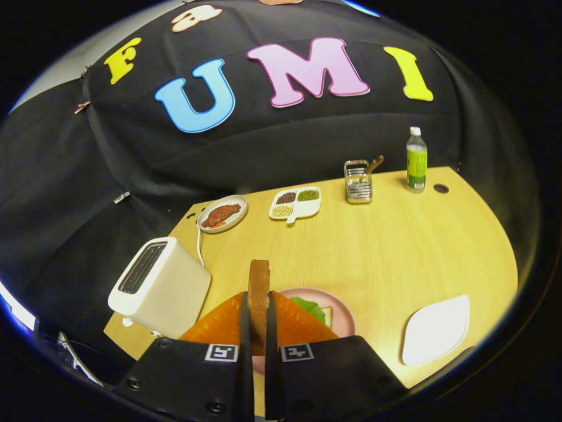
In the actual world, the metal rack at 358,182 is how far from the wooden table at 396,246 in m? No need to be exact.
Around 0.23m.

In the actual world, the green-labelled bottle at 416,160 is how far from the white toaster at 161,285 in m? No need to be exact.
Around 0.64m.

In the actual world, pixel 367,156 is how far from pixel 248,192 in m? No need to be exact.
Around 0.50m.

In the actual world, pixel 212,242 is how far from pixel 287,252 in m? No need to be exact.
Around 0.23m.

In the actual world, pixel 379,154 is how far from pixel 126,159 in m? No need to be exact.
Around 1.14m.

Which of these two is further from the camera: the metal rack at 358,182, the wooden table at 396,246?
The metal rack, by depth.

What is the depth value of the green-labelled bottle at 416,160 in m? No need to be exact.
Roughly 0.40m.

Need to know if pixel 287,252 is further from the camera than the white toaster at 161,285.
Yes

